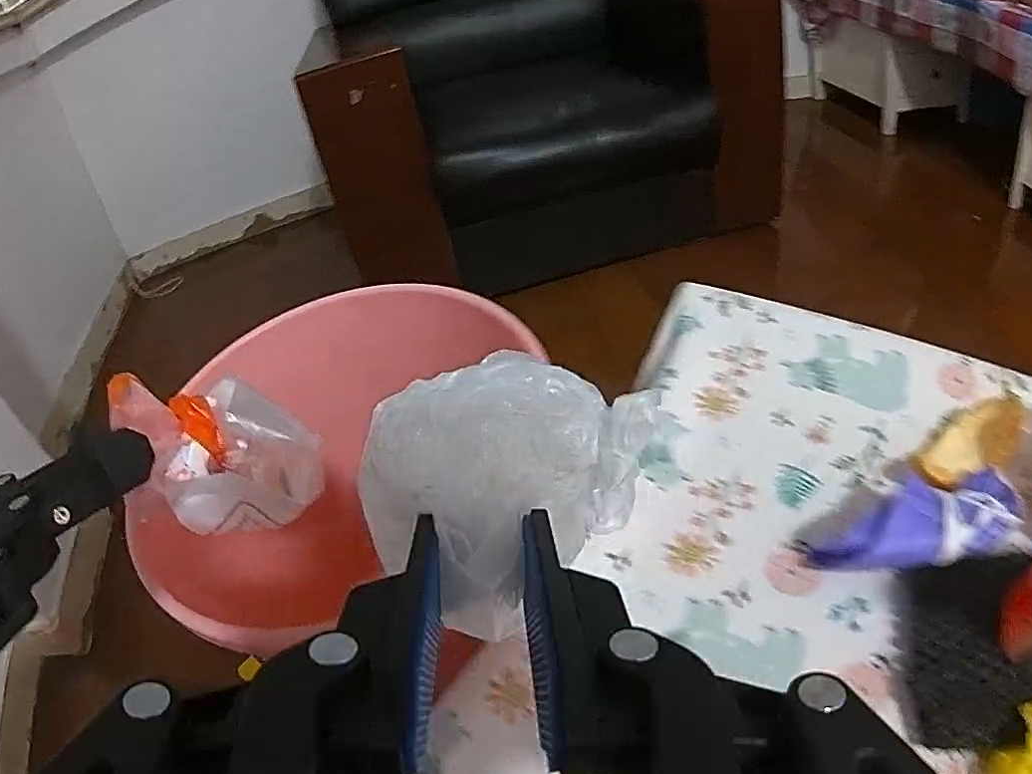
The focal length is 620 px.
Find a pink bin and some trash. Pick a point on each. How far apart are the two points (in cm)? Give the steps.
Pink bin: at (264, 590), depth ≈ 32.4 cm
Trash: at (501, 437), depth ≈ 11.7 cm
Gap across the image ≈ 17.1 cm
Depth gap = 32.4 − 11.7 = 20.7 cm
Straight-line distance = √(gap across the image² + depth gap²) = √(17.1² + 20.7²) = 26.8 cm
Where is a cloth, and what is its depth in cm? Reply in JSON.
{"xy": [955, 19], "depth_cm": 101.4}
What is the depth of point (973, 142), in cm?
140.4
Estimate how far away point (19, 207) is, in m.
1.178
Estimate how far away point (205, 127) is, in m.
1.539
